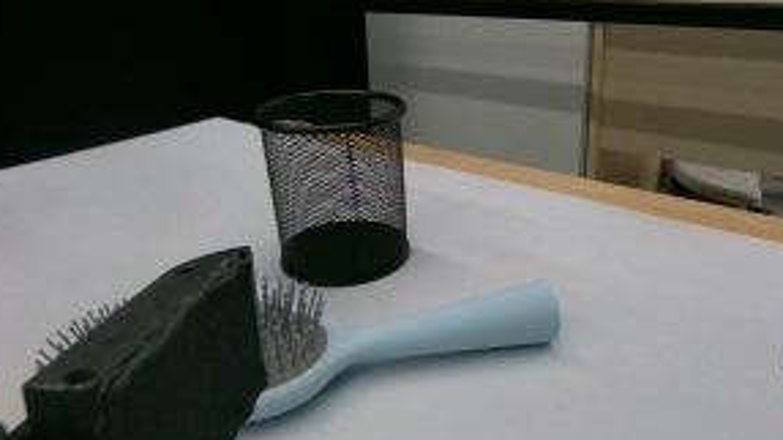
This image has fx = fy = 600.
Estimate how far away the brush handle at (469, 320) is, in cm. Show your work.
Actual size ≈ 10.8 cm
Endpoints: (331, 336), (559, 310)
Size in the image = sqrt((559 - 331)^2 + (336 - 310)^2) = 229 px
Distance = focal length * actual size / size in the image = 600 * 10.8 / 229 = 28.3 cm
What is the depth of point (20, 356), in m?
0.293
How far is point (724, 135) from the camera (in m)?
1.407
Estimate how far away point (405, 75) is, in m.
1.836
